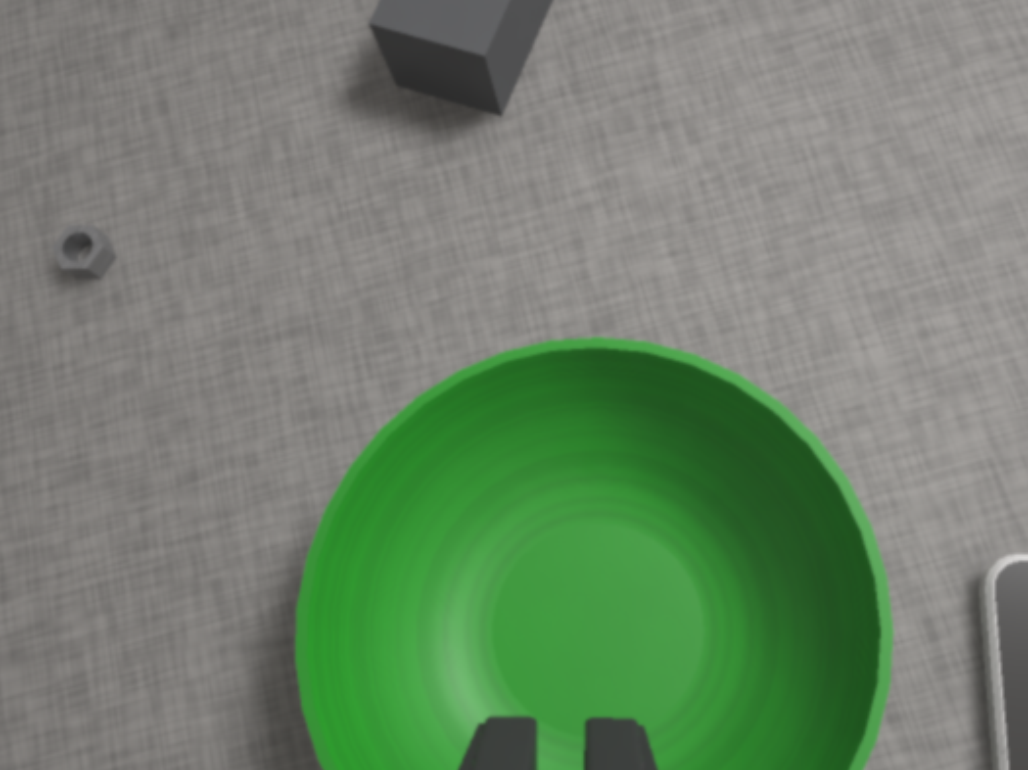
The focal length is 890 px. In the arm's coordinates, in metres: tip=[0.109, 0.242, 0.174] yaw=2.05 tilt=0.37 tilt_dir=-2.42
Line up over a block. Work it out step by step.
Block: pixel (465, 24)
Spot straight below the gripper: (600, 730)
Error right in the picture ≈ -0.043 m
Error up in the picture ≈ 0.218 m
Picture right, in the arm's axes = (cos(yaw), sin(yaw)) = (cos(2.05), sin(2.05)) = (-0.461, 0.887)
Picture up, in the arm's axes = (-sin(yaw), cos(yaw)) = (-0.887, -0.461)
Move = error right × picture right + error up × picture up = -0.043 × (-0.461, 0.887) + 0.218 × (-0.887, -0.461) = (-0.174, -0.139) m
Goal = tip + move = (0.109, 0.242) + (-0.174, -0.139) = (-0.065, 0.103) m
Length of the move = √((-0.174)² + (-0.139)²) = 0.223 m
Already lined up (within 0.02 m)? 0.223 ≥ 0.02, so no
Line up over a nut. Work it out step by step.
Nut: pixel (73, 247)
Spot straight below the gripper: (600, 730)
Error right in the picture ≈ -0.185 m
Error up in the picture ≈ 0.159 m
Picture right, in the arm's axes = (cos(yaw), sin(yaw)) = (cos(2.05), sin(2.05)) = (-0.461, 0.887)
Picture up, in the arm's axes = (-sin(yaw), cos(yaw)) = (-0.887, -0.461)
Move = error right × picture right + error up × picture up = -0.185 × (-0.461, 0.887) + 0.159 × (-0.887, -0.461) = (-0.056, -0.237) m
Goal = tip + move = (0.109, 0.242) + (-0.056, -0.237) = (0.053, 0.005) m
Length of the move = √((-0.056)² + (-0.237)²) = 0.244 m
Already lined up (within 0.02 m)? 0.244 ≥ 0.02, so no
